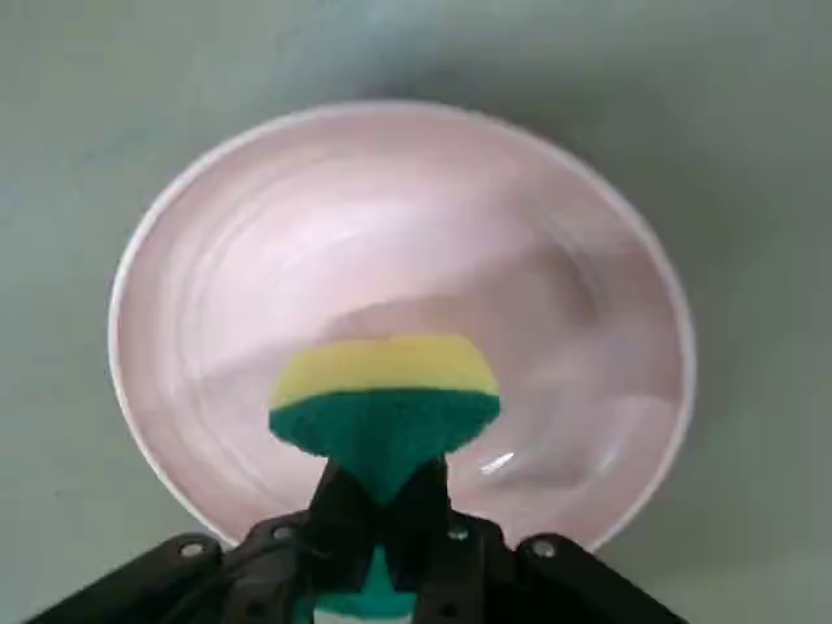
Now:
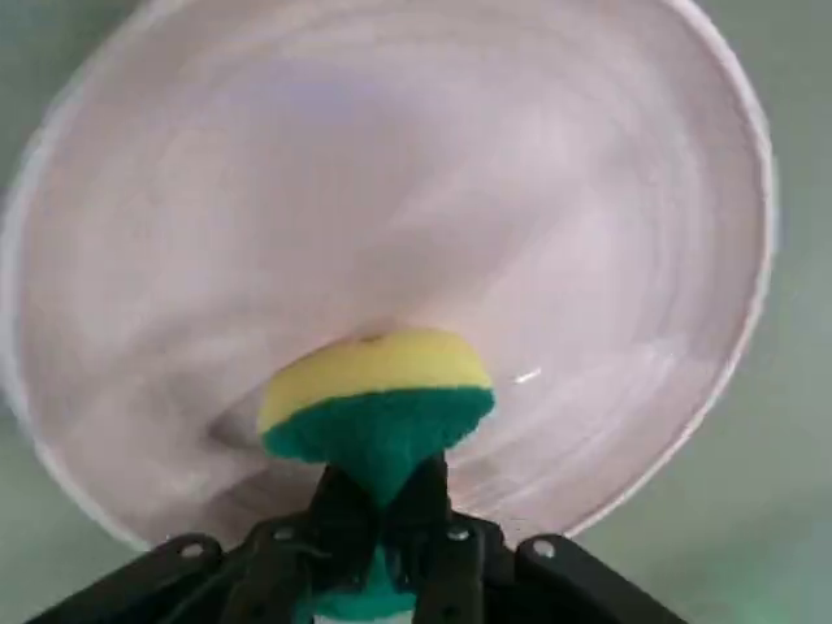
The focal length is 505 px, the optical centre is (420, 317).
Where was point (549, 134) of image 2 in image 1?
[496, 242]
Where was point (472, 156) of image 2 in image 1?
[433, 251]
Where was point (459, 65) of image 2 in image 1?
[422, 186]
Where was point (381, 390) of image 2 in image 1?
moved
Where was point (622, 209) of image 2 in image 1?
[563, 310]
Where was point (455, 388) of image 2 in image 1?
moved
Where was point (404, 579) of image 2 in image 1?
on the gripper
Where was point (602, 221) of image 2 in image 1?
[546, 316]
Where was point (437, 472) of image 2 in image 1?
on the gripper
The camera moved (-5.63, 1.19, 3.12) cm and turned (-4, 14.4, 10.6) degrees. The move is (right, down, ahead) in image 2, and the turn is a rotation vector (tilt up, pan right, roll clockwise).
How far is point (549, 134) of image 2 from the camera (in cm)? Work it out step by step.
In image 1: (496, 242)
Lens distortion: small
Corrected for the turn = (496, 242) rotated by (4, -14.4, -10.6) degrees = (351, 205)
Shift in x = 351 - 549 = -198 px
Pixels from centre = 351 - 420 = -69 px
Depth = (focal length × move right - pixels from centre × move ahead) / shift = (505 × (-5.63) - (-69) × 3.12) / (-198) = (-2843.15 - (-215.28)) / (-198) = -2627.87 / (-198) = 13.3 cm
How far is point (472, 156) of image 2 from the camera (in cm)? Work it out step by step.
In image 1: (433, 251)
Lens distortion: small
Corrected for the turn = (433, 251) rotated by (4, -14.4, -10.6) degrees = (288, 223)
Shift in x = 288 - 472 = -184 px
Pixels from centre = 288 - 420 = -132 px
Depth = (focal length × move right - pixels from centre × move ahead) / shift = (505 × (-5.63) - (-132) × 3.12) / (-184) = (-2843.15 - (-411.84)) / (-184) = -2431.31 / (-184) = 13.2 cm
